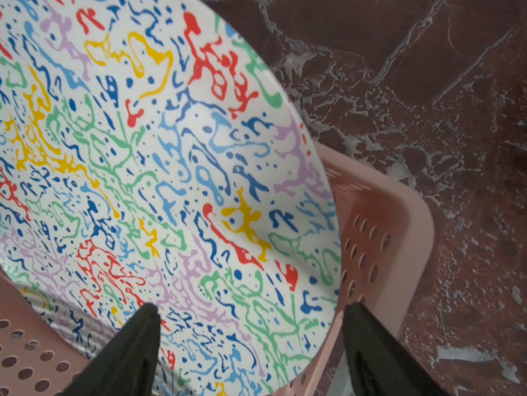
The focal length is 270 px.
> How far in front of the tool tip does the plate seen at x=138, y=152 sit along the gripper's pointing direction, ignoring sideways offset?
About 6.0 centimetres.
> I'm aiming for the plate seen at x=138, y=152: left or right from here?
Left.
